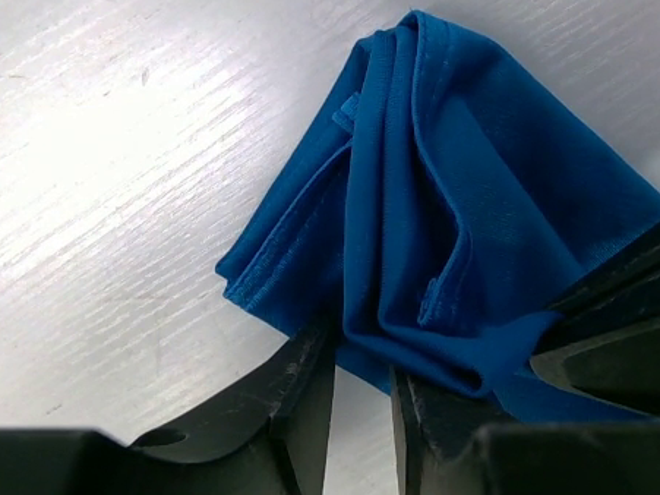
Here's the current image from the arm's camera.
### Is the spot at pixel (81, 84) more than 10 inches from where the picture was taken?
No

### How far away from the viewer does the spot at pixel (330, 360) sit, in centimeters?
Around 13.9 centimeters

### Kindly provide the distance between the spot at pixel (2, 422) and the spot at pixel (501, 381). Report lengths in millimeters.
Around 141 millimeters

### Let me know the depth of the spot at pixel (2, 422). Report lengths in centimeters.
Around 16.6 centimeters

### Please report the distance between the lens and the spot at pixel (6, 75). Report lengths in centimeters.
Around 14.4 centimeters

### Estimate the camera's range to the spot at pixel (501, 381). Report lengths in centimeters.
Around 9.9 centimeters

